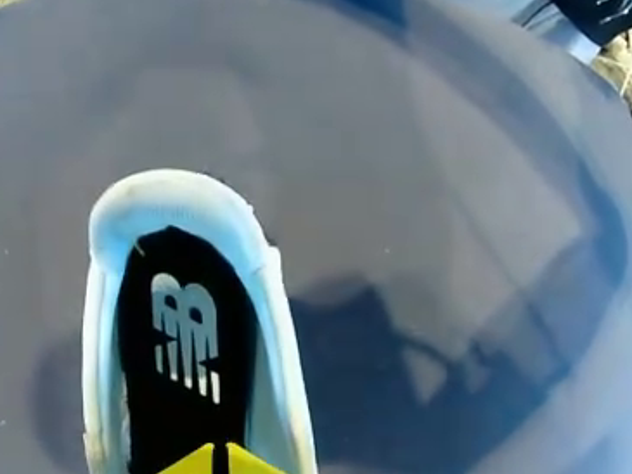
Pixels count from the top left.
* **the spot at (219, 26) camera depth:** 23.8 cm
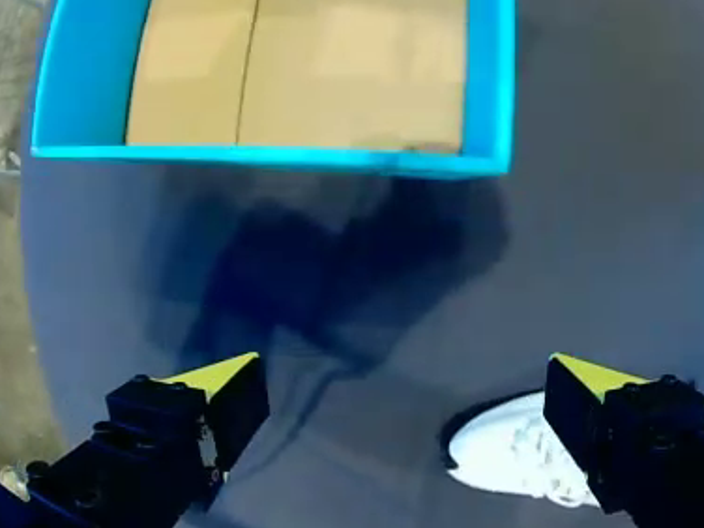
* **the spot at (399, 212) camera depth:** 35.7 cm
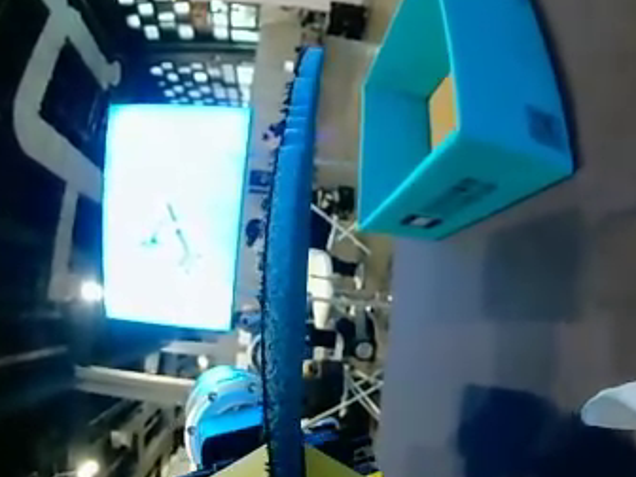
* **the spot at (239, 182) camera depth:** 164.8 cm
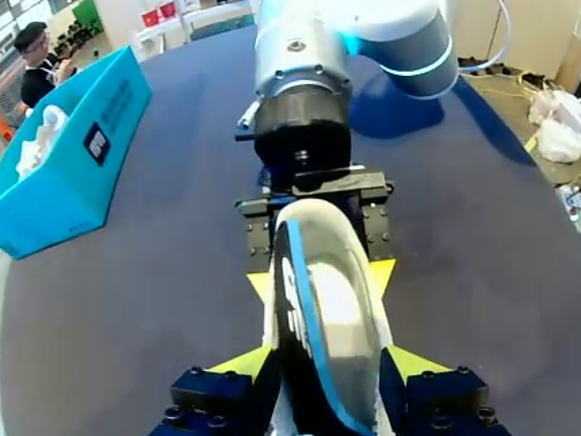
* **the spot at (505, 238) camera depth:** 25.3 cm
